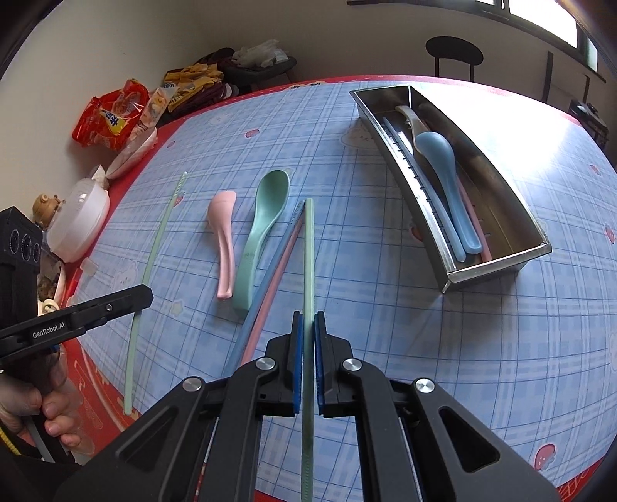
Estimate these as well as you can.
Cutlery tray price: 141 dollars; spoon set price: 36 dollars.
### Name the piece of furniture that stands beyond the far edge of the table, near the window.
a black chair

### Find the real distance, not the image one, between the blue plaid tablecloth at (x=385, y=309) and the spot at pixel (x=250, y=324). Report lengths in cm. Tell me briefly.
10 centimetres or so.

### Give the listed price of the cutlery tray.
141 dollars

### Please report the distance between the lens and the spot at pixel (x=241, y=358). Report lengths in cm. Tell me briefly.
The camera is 17 centimetres from the spot at pixel (x=241, y=358).

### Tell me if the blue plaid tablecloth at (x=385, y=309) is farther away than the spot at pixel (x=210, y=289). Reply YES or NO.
NO

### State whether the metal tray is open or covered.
open

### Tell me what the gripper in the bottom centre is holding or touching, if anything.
a green chopstick

